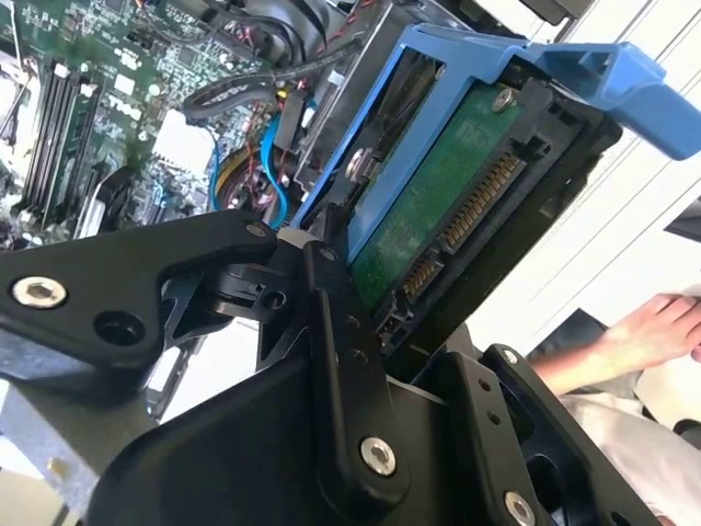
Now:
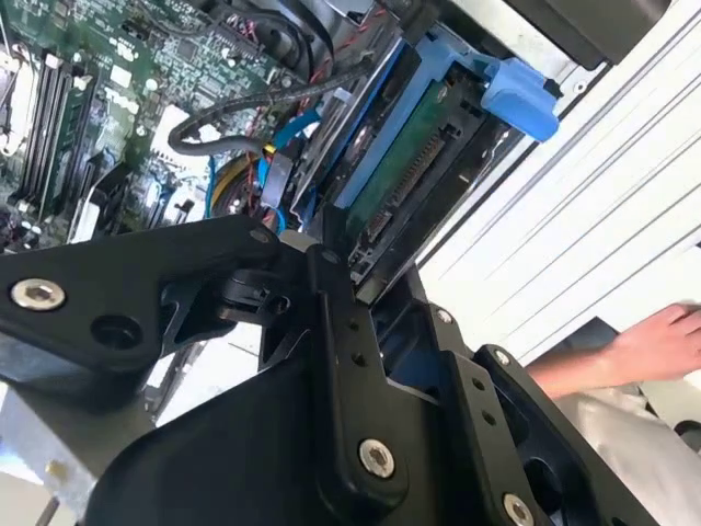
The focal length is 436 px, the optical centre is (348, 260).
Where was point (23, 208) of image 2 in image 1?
[26, 218]
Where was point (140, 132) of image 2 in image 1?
[142, 137]
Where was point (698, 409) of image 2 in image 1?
[692, 404]
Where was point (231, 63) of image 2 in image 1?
[229, 66]
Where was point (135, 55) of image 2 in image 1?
[138, 64]
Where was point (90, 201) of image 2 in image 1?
[96, 198]
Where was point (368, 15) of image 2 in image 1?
[356, 6]
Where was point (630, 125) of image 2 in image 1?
hidden
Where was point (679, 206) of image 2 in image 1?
[649, 187]
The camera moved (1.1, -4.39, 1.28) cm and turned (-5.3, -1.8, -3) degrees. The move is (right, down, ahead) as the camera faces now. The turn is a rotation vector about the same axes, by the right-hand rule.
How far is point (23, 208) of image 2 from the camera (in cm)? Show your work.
Match in image 1: (26, 218)
Lens distortion: small
Without the rotation = (26, 218) rotated by (5.3, 1.8, 3) degrees = (46, 162)
Disparity in y = 162 - 208 = -46 px
Pixels from centre = 162 - 260 = -98 px
Depth = (focal length × move down - pixels from centre × move ahead) / disparity = (436 × (-4.39) - (-98) × 1.28) / (-46) = (-1914.04 - (-125.44)) / (-46) = -1788.6 / (-46) = 38.9 cm
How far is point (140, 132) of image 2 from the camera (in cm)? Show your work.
Match in image 1: (142, 137)
Lens distortion: small
Without the rotation = (142, 137) rotated by (5.3, 1.8, 3) degrees = (160, 84)
Disparity in y = 84 - 132 = -48 px
Pixels from centre = 84 - 260 = -176 px
Depth = (focal length × move down - pixels from centre × move ahead) / disparity = (436 × (-4.39) - (-176) × 1.28) / (-48) = (-1914.04 - (-225.28)) / (-48) = -1688.76 / (-48) = 35.2 cm
